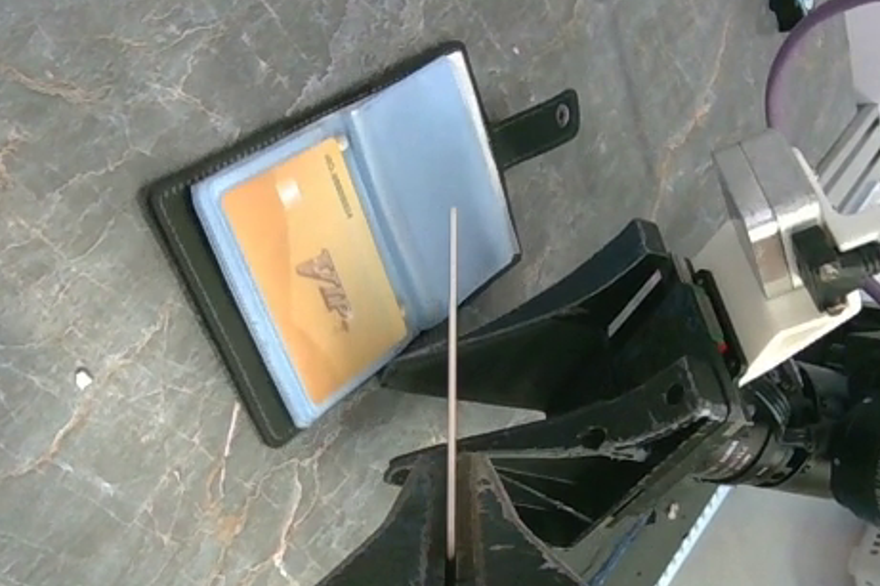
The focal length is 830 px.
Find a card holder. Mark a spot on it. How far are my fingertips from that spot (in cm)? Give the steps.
Where the fingertips would meet: at (452, 467), depth ~ 14.9 cm
Card holder: at (300, 222), depth ~ 29.5 cm
Forward = object depth - fingertip depth = 29.5 - 14.9 = 14.6 cm
Right of the fingertips ~ -5.6 cm
Down from the fingertips ~ -6.9 cm
Distance = sqrt(forward**2 + right**2 + down**2) = sqrt(14.6**2 + (-5.6)**2 + (-6.9)**2) = 17.1 cm
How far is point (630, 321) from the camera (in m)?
0.319
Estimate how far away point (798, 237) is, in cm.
25.1
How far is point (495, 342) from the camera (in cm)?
31.9
